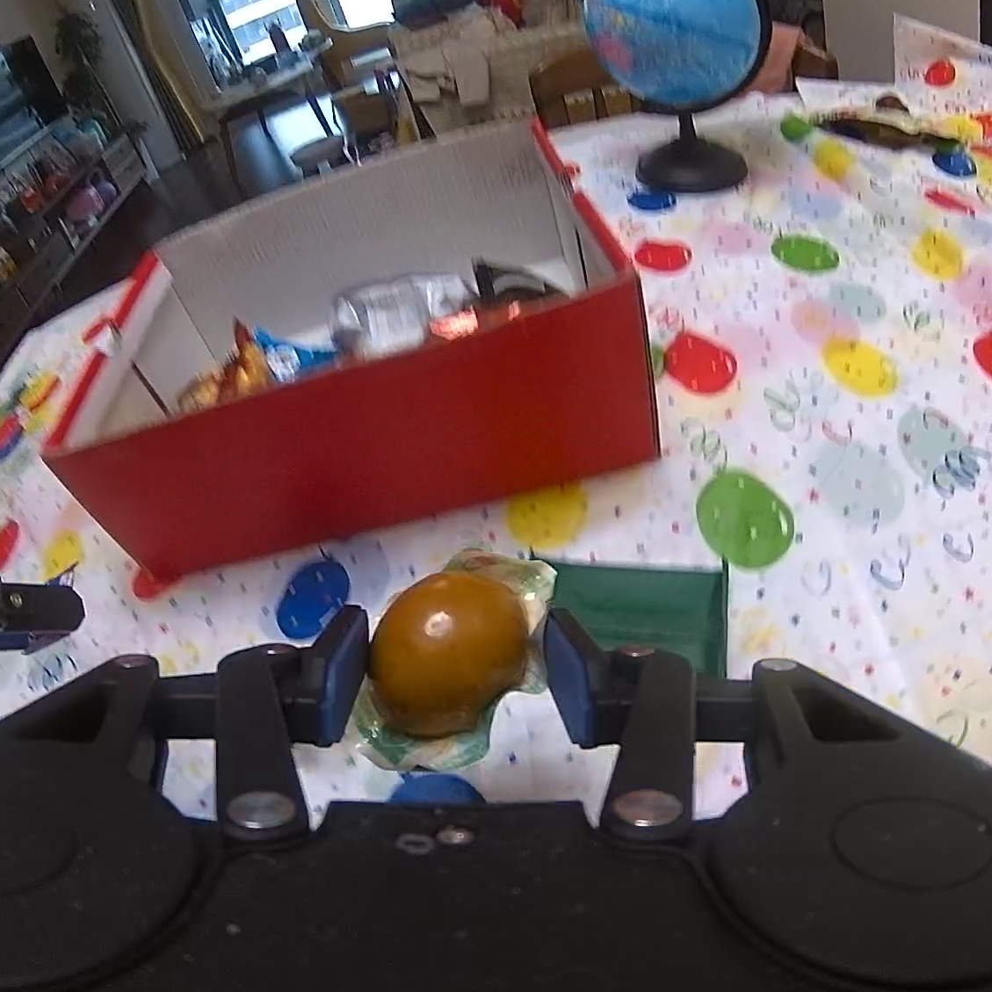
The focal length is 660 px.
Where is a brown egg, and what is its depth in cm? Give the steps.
Pixel: (453, 640)
Edges: (383, 714), (509, 588)
Span in the image = √((509 − 383)² + (714 − 588)²) = 178 px
True span ≈ 3.9 cm
Distance = focal length × true span / span in the image = 660 × 3.9 / 178 = 14.5 cm
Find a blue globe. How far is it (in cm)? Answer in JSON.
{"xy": [673, 26], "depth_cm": 35.7}
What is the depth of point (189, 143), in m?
4.164
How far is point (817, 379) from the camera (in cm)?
31.0
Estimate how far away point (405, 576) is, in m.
0.303
